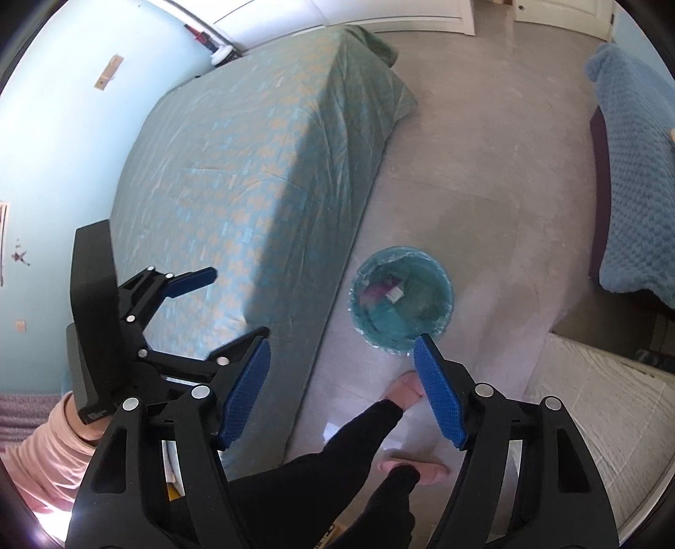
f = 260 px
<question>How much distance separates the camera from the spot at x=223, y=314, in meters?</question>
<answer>About 0.558 meters from the camera.</answer>
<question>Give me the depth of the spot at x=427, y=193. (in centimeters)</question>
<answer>Approximately 82.2 centimeters.</answer>
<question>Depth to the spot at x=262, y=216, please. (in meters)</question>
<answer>Roughly 0.539 meters.</answer>
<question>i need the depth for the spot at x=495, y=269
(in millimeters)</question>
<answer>713 millimeters or so.</answer>
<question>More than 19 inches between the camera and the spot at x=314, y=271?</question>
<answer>yes</answer>
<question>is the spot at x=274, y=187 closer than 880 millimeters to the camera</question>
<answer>yes</answer>
